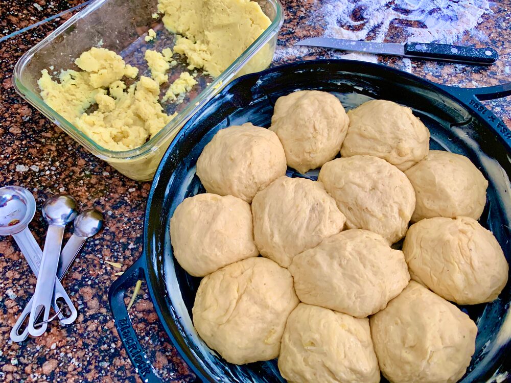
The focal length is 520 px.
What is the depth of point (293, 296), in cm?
38.2
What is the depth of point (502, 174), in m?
0.415
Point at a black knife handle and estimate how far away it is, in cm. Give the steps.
Pixel: (450, 52)
Edge pixels: (404, 48), (497, 57)
Size in the image = sqrt((497 - 404)^2 + (57 - 48)^2) = 93 px
Actual size: about 9.3 cm
Depth = focal length * actual size / size in the image = 520 * 9.3 / 93 = 52.0 cm
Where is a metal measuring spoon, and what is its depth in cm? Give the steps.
Pixel: (50, 258)
Edge pixels: (35, 335), (63, 194)
Size in the image = sqrt((63 - 35)^2 + (335 - 194)^2) = 144 px
Actual size: about 12.3 cm
Depth = focal length * actual size / size in the image = 520 * 12.3 / 144 = 44.4 cm
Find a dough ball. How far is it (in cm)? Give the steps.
Pixel: (350, 273)
Edge pixels: (293, 276), (407, 270)
Size in the image = sqrt((407 - 293)^2 + (276 - 270)^2) = 114 px
Actual size: about 8.2 cm
Depth = focal length * actual size / size in the image = 520 * 8.2 / 114 = 37.4 cm
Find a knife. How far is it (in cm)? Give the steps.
Pixel: (410, 49)
Edge pixels: (298, 42), (497, 57)
Size in the image = sqrt((497 - 298)^2 + (57 - 42)^2) = 200 px
Actual size: about 19.9 cm
Depth = focal length * actual size / size in the image = 520 * 19.9 / 200 = 51.7 cm
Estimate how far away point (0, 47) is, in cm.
55.3
